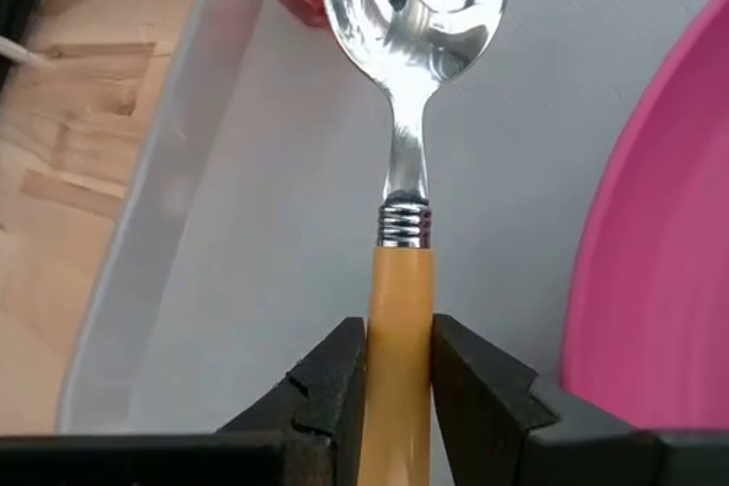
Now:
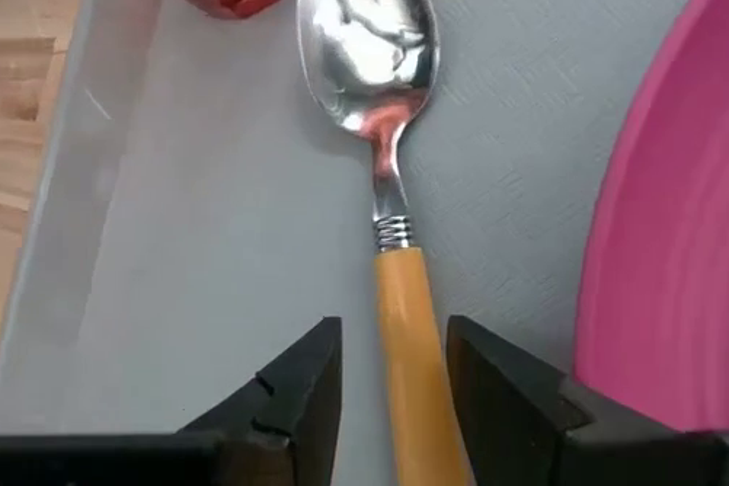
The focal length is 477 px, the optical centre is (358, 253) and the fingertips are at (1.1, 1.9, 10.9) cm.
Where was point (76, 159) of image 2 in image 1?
[168, 165]
